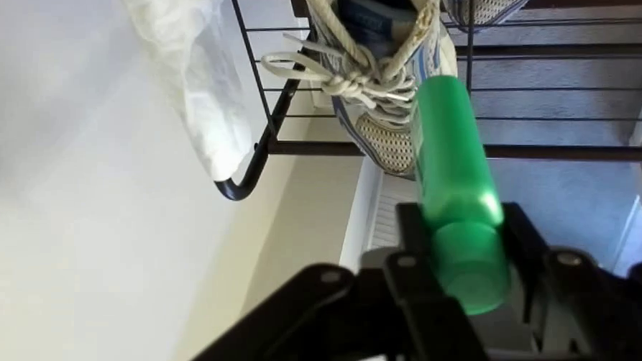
the green bottle at x=455, y=150 camera distance (centimeters) = 16.8
straight-line distance the green bottle at x=455, y=150 to point x=200, y=285 (centimeters) = 97.0
range delta point x=270, y=219 minus point x=200, y=285 (centimeters) = 32.1
less depth (point x=244, y=261 vs point x=176, y=139) = point x=176, y=139
camera range to point x=392, y=129 (centimeters) = 40.9
point x=344, y=246/point x=575, y=215 closer to camera = point x=344, y=246
line length point x=270, y=219 to point x=344, y=246 (centimeters) = 21.3
